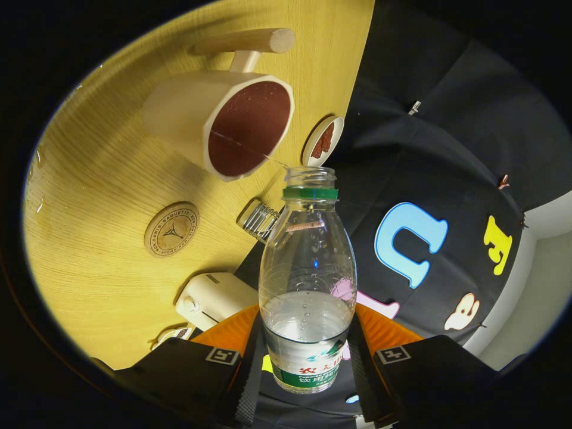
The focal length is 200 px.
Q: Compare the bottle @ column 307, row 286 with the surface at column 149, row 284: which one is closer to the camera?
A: bottle @ column 307, row 286
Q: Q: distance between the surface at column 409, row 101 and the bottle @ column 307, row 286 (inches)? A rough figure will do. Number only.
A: 41
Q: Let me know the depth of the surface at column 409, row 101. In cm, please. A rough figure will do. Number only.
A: 65
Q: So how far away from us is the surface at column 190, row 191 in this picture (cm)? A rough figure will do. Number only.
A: 25
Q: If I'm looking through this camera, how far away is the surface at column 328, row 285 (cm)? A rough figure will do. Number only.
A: 9
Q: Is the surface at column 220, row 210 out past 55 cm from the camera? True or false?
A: False
